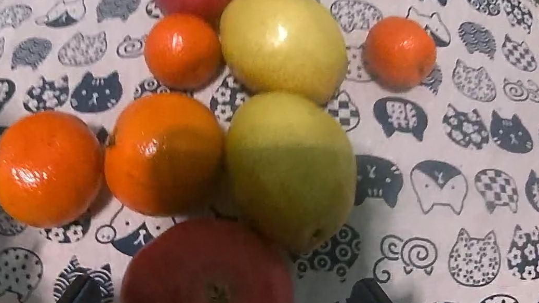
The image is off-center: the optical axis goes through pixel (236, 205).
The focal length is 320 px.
- x, y, z in m of the pear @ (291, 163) relative to the camera (x right, y down, z forward)?
= (0.026, -0.012, 0.123)
